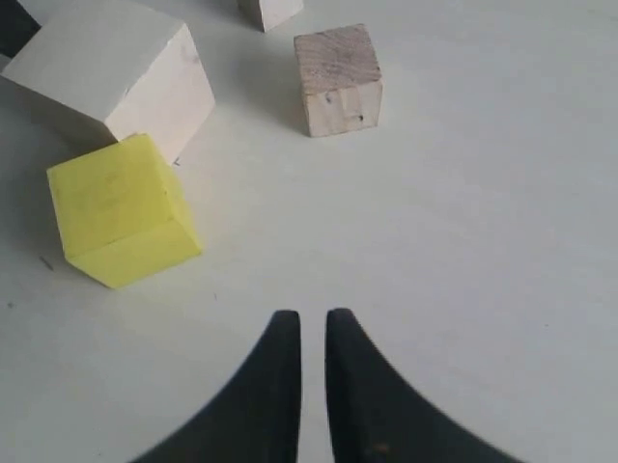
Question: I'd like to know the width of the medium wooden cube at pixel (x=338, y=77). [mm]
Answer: 50

